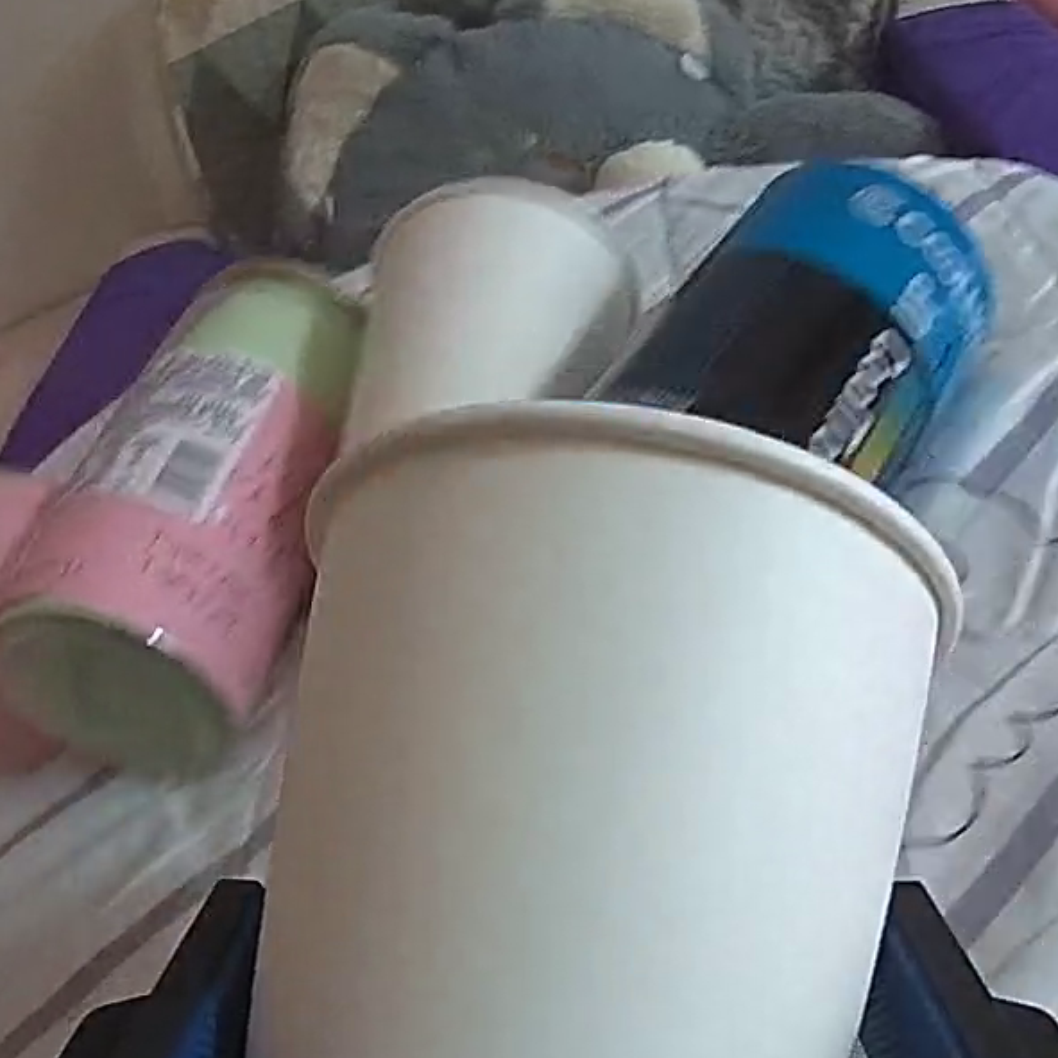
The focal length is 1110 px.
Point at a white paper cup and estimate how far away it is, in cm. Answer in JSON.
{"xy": [618, 663], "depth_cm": 8.9}
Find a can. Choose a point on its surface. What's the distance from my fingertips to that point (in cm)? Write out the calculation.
Where the fingertips would meet: at (570, 931), depth ≈ 12.9 cm
Can: at (827, 332), depth ≈ 19.9 cm
Forward = object depth − fingertip depth = 19.9 − 12.9 = 7.0 cm
Right of the fingertips ≈ 4.9 cm
Down from the fingertips ≈ -9.2 cm
Total distance = √(forward² + right² + down²) = √(7.0² + 4.9² + (-9.2)²) = 12.6 cm
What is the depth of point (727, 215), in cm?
34.8
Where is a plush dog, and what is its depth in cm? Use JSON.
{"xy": [607, 72], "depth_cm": 76.7}
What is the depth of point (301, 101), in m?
0.849
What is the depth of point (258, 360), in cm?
27.0
